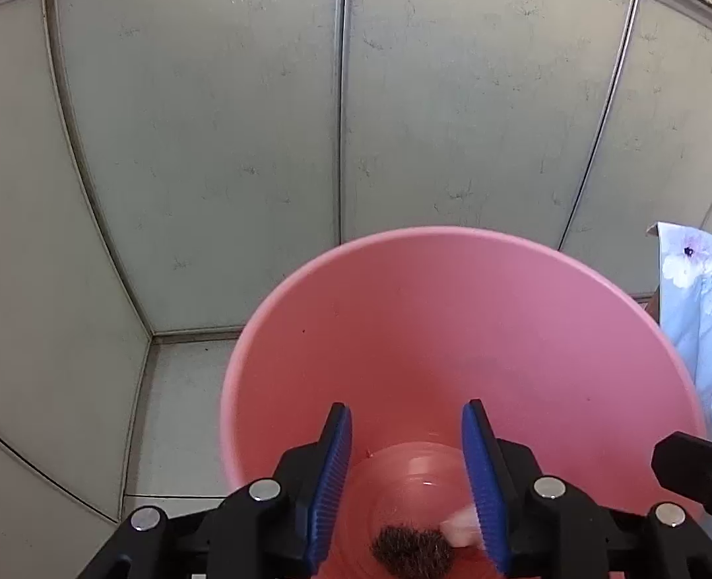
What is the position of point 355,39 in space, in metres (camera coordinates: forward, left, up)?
(0.415, 0.010, 0.294)

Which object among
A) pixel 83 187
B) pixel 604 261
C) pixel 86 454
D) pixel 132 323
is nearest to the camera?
pixel 86 454

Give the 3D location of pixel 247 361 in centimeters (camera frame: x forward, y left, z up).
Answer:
(16.5, 4.6, -2.9)

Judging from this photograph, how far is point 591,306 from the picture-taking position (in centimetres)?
20.8

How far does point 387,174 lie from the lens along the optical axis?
55.0 centimetres

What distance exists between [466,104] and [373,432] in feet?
1.366

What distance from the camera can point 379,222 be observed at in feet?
1.984

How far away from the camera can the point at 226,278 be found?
64.5 cm

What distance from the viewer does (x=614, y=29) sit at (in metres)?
0.393

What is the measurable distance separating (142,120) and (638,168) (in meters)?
0.765

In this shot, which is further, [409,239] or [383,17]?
[383,17]

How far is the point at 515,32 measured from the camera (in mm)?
411

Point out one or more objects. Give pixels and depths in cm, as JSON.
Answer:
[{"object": "pink plastic bin", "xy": [458, 325], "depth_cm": 26.6}, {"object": "white crumpled tissue", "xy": [460, 523], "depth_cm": 25.4}]

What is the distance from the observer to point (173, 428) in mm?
616

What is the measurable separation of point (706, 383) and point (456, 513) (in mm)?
202

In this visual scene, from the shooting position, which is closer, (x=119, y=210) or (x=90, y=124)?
(x=90, y=124)

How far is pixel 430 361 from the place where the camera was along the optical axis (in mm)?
286

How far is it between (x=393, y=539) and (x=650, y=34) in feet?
2.314
